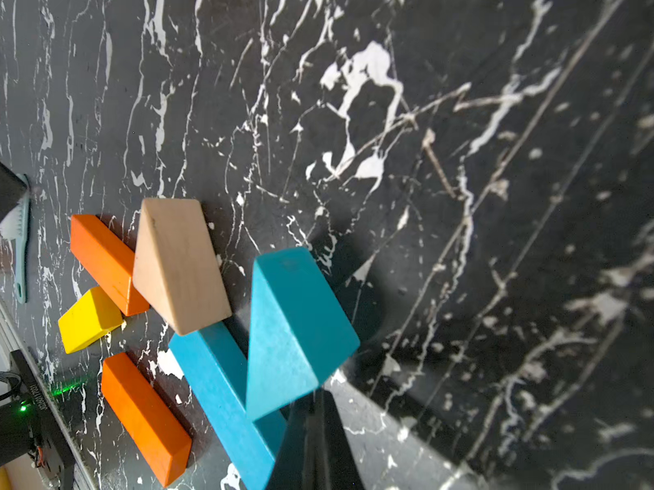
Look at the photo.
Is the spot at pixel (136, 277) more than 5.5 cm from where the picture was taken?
Yes.
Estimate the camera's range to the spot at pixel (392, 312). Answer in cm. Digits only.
10
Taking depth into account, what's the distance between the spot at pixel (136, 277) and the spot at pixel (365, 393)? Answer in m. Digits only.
0.11
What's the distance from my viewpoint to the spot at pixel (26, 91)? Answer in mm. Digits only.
254
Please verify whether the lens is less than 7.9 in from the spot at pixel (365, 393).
Yes.
